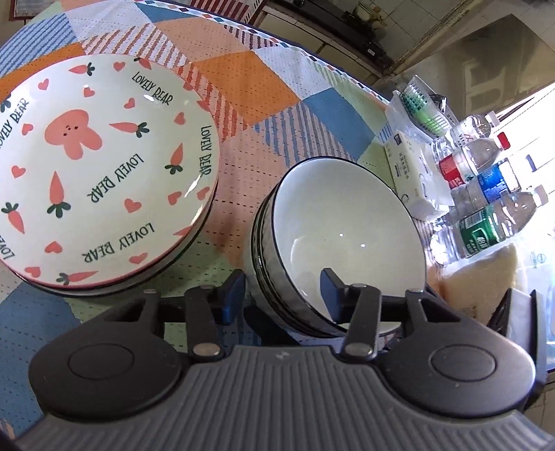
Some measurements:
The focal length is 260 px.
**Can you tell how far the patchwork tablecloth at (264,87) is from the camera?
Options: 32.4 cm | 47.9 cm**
32.4 cm

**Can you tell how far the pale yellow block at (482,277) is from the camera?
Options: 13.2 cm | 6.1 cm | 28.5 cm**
28.5 cm

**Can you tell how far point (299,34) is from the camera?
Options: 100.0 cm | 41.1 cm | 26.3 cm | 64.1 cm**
100.0 cm

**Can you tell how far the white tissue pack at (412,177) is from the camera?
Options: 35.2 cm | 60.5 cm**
35.2 cm

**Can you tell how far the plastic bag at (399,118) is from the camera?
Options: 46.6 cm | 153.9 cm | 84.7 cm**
46.6 cm

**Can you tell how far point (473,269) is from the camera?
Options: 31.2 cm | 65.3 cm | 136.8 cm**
31.2 cm

